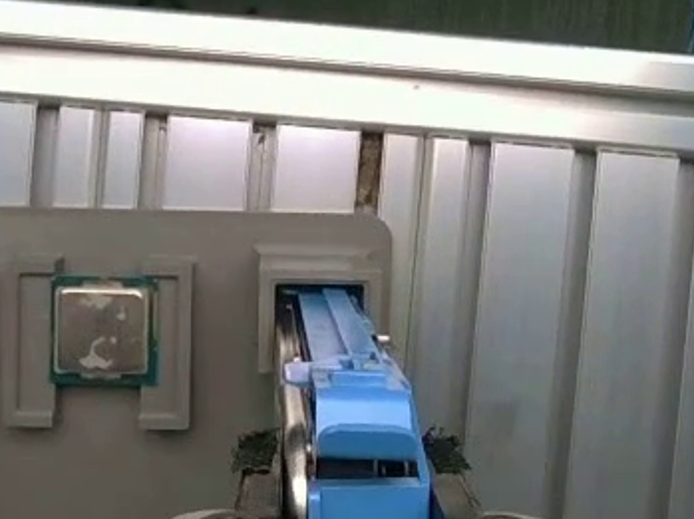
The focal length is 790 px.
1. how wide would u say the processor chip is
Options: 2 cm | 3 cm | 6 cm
3 cm
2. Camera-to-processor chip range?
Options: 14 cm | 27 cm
27 cm
